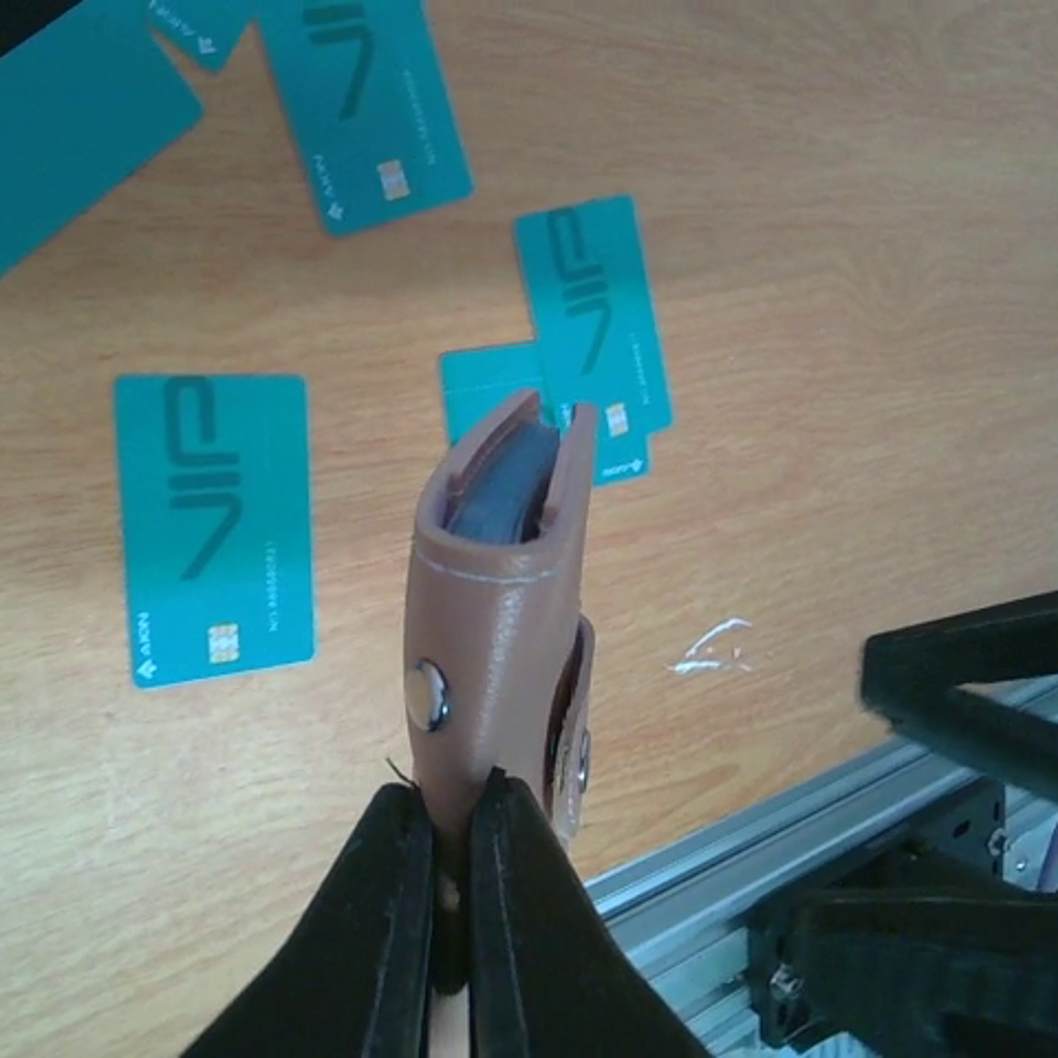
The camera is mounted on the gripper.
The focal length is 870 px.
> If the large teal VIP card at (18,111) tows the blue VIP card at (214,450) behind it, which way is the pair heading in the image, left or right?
left
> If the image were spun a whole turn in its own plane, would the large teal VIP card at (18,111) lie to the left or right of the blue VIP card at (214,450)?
left
